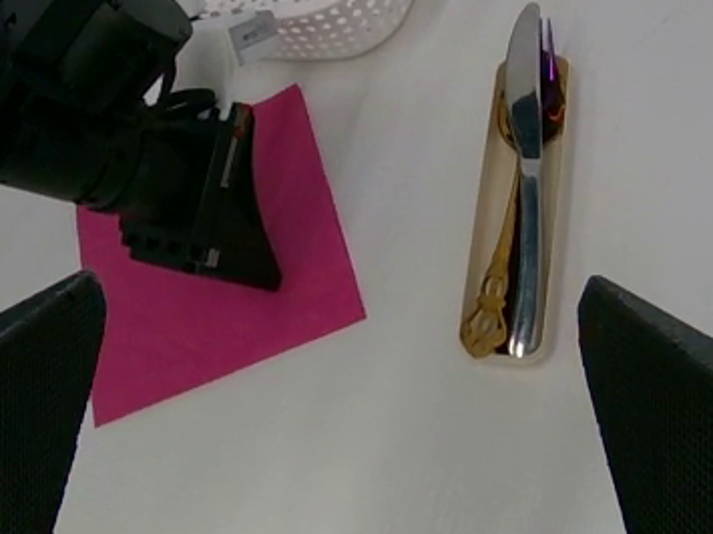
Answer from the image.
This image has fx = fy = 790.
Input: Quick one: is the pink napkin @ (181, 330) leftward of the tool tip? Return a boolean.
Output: true
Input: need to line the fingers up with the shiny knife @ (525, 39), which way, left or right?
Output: Right, as far as I can tell.
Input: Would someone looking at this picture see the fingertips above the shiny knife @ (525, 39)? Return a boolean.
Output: False.
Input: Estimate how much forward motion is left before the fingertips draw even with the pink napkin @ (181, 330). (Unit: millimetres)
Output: 184 mm.
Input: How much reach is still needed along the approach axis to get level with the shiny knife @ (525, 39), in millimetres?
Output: 305 mm more.
